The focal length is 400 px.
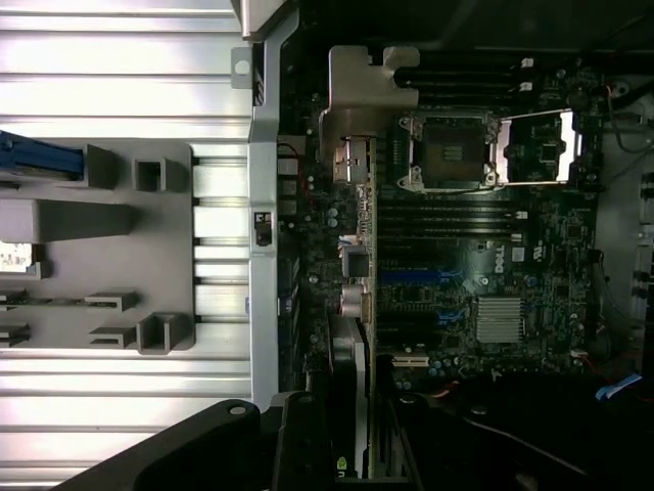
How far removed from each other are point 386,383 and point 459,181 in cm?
29.3

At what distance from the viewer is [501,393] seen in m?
0.370

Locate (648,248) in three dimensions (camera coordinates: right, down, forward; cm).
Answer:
(32.2, -0.2, 39.8)

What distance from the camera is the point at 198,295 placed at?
16.11 inches

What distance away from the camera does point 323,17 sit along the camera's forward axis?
0.307 metres

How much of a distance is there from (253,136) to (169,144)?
197 mm

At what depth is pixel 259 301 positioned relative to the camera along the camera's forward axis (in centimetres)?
23.9

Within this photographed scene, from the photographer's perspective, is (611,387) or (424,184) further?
(424,184)

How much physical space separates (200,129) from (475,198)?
0.898 feet

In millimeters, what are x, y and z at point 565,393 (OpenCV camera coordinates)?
(222, 132, 369)

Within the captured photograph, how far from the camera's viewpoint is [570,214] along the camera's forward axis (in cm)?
38.4

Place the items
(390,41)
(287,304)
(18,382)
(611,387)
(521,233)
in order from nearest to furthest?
(287,304) < (611,387) < (390,41) < (521,233) < (18,382)

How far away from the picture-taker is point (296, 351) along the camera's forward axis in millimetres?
338

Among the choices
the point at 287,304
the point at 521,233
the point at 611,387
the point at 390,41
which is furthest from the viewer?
the point at 521,233

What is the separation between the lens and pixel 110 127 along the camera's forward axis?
393mm

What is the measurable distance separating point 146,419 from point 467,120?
442 mm

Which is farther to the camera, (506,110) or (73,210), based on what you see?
(506,110)

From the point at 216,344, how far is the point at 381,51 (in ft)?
1.081

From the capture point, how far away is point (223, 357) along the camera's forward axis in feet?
1.358

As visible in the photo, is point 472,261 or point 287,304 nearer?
point 287,304

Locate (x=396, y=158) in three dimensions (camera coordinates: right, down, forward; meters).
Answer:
(0.067, -0.087, 0.377)

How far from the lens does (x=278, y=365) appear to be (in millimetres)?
244

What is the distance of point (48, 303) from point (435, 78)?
0.425 m
